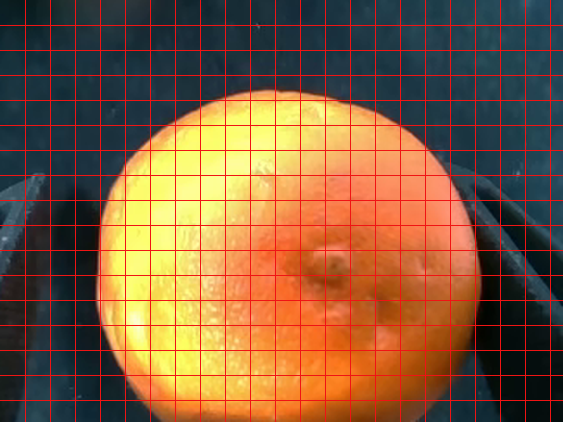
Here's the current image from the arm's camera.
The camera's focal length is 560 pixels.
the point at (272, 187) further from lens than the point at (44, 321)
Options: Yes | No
No

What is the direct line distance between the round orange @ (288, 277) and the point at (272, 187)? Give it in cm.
1.3 cm

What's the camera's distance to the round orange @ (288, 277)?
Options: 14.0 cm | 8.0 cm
8.0 cm

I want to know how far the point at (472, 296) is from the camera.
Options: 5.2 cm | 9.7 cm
9.7 cm

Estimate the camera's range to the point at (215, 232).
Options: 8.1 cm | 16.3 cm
8.1 cm

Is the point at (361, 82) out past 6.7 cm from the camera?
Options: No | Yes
Yes

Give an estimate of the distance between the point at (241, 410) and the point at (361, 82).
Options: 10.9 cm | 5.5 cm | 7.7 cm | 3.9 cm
10.9 cm

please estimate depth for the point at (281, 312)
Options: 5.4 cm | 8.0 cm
8.0 cm

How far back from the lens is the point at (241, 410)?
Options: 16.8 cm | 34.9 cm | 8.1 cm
8.1 cm

